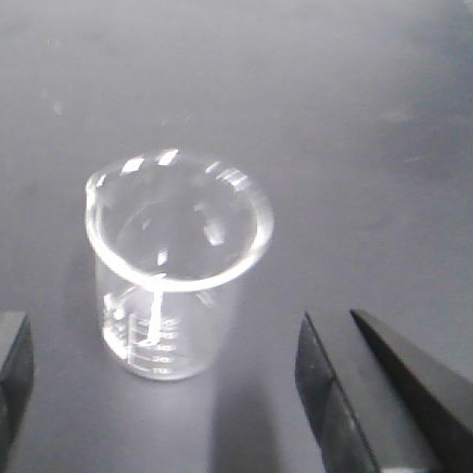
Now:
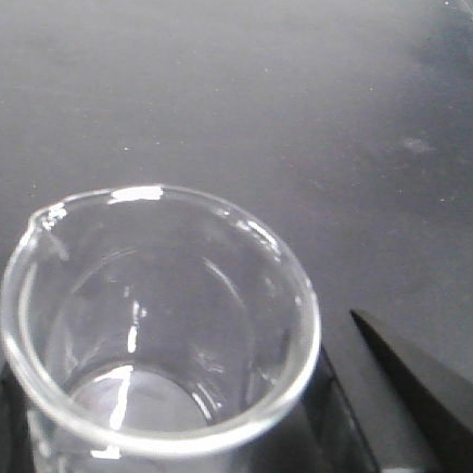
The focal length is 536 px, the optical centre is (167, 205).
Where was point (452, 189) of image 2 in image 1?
[422, 150]
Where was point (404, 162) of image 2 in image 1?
[385, 129]
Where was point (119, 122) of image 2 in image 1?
[159, 101]
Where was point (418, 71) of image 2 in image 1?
[409, 51]
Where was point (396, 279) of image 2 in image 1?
[366, 217]
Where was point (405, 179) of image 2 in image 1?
[384, 143]
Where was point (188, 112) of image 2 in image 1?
[213, 92]
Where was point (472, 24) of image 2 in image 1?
[465, 6]
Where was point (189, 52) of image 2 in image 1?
[214, 41]
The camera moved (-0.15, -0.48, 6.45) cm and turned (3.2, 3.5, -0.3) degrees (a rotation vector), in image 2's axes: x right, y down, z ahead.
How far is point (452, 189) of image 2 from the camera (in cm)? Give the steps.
In image 1: (422, 150)
Lens distortion: small
Corrected for the turn = (422, 150) rotated by (-3.2, -3.5, 0.3) degrees = (382, 182)
Shift in x = 382 - 452 = -70 px
Pixels from centre = 382 - 167 = 215 px
Depth = (focal length * move right - pixels from centre * move ahead) / shift = (536 * (-0.15) - 215 * 6.45) / (-70) = (-80.4 - 1386.75) / (-70) = -1467.15 / (-70) = 21.0 cm
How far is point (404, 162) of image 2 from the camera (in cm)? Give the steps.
In image 1: (385, 129)
Lens distortion: small
Corrected for the turn = (385, 129) rotated by (-3.2, -3.5, 0.3) degrees = (347, 162)
Shift in x = 347 - 404 = -57 px
Pixels from centre = 347 - 167 = 180 px
Depth = (focal length * move right - pixels from centre * move ahead) / shift = (536 * (-0.15) - 180 * 6.45) / (-57) = (-80.4 - 1161) / (-57) = -1241.4 / (-57) = 21.8 cm
